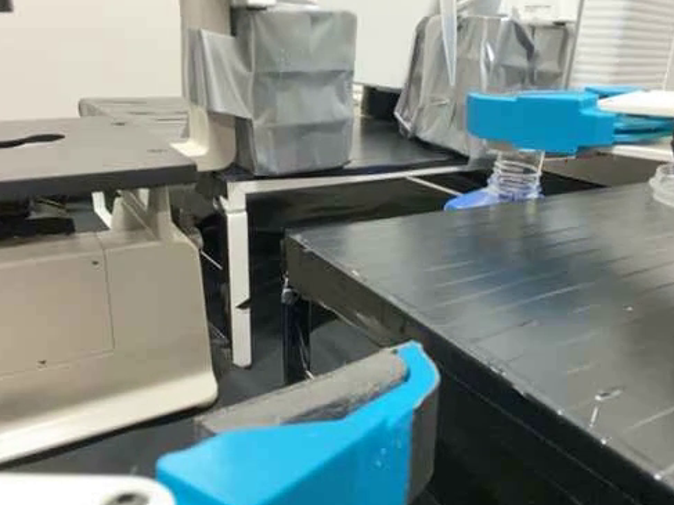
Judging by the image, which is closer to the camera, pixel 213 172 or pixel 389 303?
pixel 389 303

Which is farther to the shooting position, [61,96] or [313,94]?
[61,96]

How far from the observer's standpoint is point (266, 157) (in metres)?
0.431

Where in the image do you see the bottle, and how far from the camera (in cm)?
(511, 179), 42.9 cm

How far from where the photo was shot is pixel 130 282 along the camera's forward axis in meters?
0.400

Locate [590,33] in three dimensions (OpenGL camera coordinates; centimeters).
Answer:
(21.9, 18.9, -53.4)

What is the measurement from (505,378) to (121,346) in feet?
0.961

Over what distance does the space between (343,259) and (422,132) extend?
306 mm

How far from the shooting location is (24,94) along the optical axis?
2.933 feet

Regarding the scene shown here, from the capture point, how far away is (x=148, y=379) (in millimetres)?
425

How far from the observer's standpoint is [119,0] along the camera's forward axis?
36.05 inches

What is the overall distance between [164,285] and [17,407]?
4.63 inches

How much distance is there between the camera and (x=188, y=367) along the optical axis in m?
0.437

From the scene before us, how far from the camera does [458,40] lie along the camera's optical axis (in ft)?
1.614

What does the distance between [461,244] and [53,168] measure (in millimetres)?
230

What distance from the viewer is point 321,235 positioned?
12.83 inches

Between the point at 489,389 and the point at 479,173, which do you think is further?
the point at 479,173

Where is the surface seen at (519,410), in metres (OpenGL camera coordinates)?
(0.059, -0.051, -0.192)
